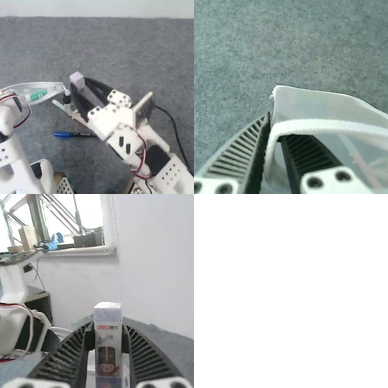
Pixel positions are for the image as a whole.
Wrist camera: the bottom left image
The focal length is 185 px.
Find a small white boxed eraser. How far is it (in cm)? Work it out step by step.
Location: (107, 311)
Edges: (94, 344), (121, 344)
Size in pixels = 121 - 94 = 27 px
Real size ≈ 1.7 cm
Distance from the camera = focal length × real size / size in pixels = 185 × 1.7 / 27 = 11.6 cm
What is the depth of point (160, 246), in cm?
49.6
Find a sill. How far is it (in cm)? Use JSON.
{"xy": [80, 250], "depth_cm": 71.3}
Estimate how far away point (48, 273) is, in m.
1.032
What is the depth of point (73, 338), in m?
0.105
